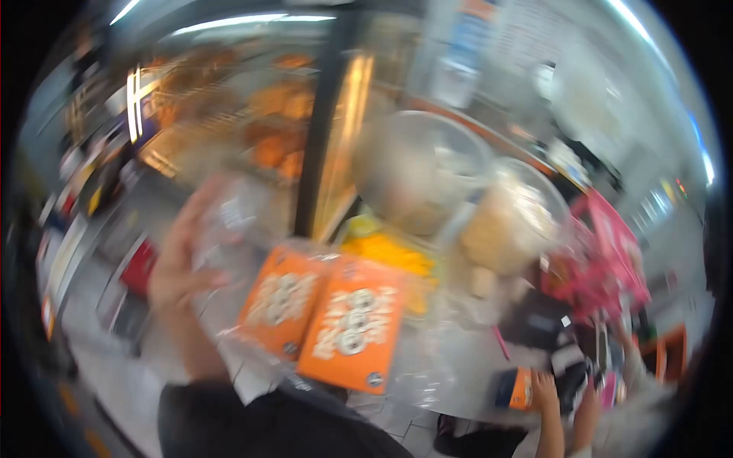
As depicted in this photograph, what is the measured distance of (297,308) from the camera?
345mm

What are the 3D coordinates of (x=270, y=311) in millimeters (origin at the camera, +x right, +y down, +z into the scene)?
(-143, 116, 335)

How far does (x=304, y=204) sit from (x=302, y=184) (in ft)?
0.119

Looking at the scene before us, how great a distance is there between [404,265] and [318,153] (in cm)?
34.0

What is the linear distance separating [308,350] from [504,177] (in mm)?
614

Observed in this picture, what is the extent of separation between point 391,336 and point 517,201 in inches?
20.13

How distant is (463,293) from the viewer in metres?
0.546

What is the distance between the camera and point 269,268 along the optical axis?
1.215 feet

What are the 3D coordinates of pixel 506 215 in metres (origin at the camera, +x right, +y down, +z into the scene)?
(0.394, -0.056, 0.553)

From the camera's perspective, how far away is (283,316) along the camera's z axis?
332 mm

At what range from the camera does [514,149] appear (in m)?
1.194

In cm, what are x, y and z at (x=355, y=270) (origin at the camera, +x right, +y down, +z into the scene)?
(-1.0, 4.7, 32.9)

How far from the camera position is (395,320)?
0.977 feet

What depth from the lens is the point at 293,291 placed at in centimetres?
36.0

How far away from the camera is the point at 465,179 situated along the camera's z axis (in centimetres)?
58.7

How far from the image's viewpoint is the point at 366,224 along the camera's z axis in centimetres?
60.8

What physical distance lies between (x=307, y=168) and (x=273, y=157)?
22.1 centimetres

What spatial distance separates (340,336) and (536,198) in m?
0.644
